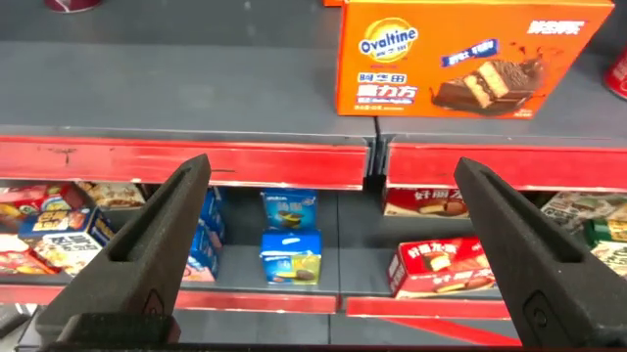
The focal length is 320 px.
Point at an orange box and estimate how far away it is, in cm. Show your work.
Pixel: (445, 58)
Edges: (339, 59), (574, 59)
Apparent span = 574 − 339 = 235 px
Real span ≈ 17.5 cm
Depth = focal length × real span ÷ apparent span = 320 × 17.5 ÷ 235 = 23.8 cm
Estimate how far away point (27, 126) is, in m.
0.27
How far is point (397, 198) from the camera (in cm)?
60.7
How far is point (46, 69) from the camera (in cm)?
32.3
